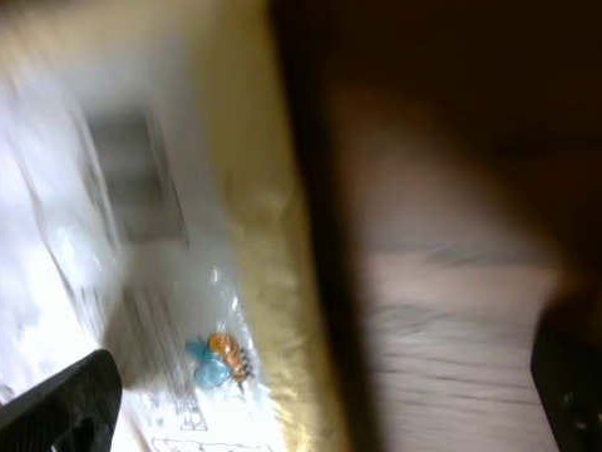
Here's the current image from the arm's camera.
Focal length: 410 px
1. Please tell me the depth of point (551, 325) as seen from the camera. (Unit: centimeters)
9.5 centimeters
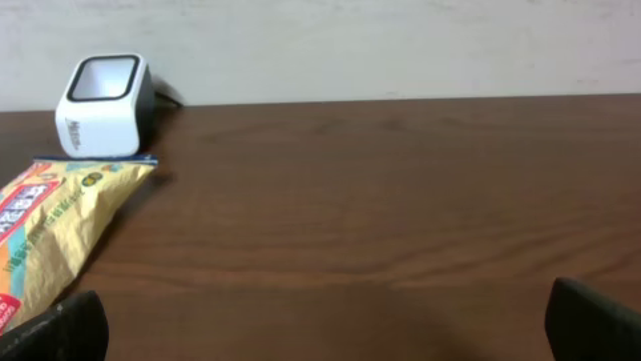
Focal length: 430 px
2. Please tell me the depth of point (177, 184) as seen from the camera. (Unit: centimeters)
44.5 centimeters
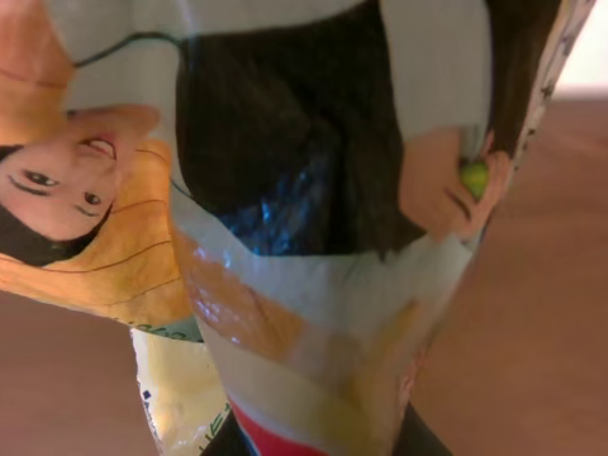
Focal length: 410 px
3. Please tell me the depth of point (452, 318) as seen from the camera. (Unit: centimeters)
30.0 centimeters
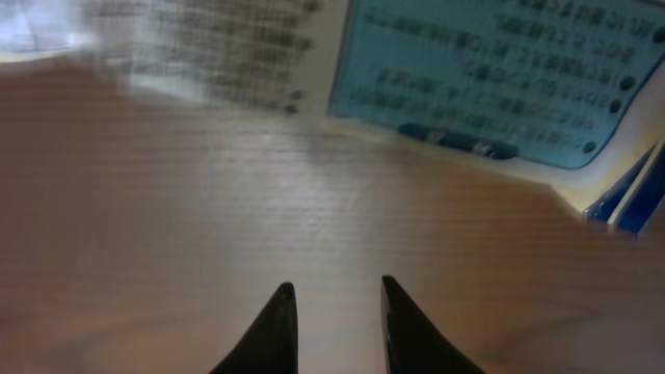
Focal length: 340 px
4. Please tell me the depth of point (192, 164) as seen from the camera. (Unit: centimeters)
11.8 centimeters
